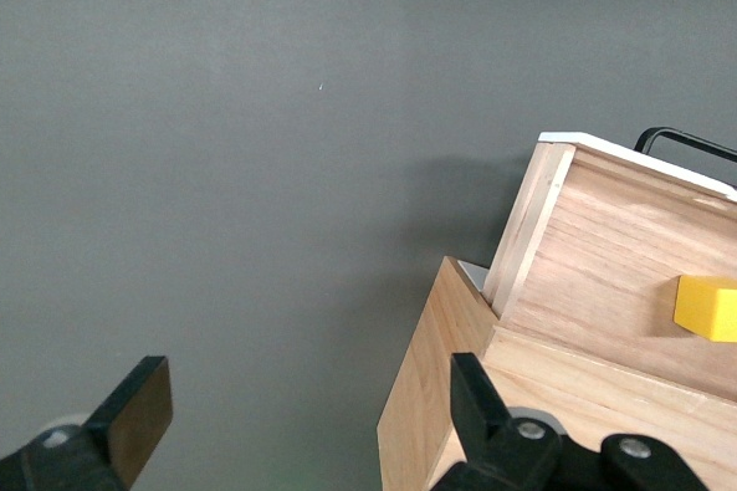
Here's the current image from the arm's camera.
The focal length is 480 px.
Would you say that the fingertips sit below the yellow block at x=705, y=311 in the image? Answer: Yes.
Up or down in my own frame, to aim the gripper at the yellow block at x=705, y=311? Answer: Down.
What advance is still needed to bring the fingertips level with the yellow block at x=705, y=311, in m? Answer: Roughly 0.276 metres.
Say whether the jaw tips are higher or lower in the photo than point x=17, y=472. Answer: Higher.
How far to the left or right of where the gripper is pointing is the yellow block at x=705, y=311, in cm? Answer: 34.7 centimetres right.
